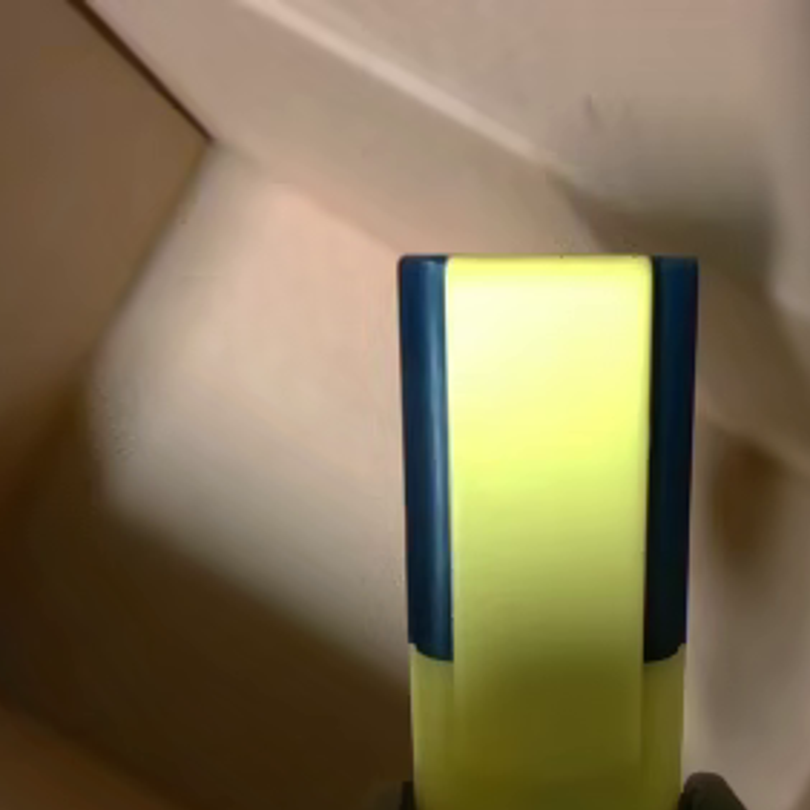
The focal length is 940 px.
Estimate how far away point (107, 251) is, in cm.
18.5
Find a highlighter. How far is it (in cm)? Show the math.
Position in the image: (541, 340)
Endpoints: (412, 644), (682, 644)
Apparent size = 682 - 412 = 270 px
True size ~ 2.3 cm
Depth = focal length * true size / apparent size = 940 * 2.3 / 270 = 8.0 cm
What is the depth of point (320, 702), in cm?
20.5
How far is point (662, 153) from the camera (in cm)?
9.8
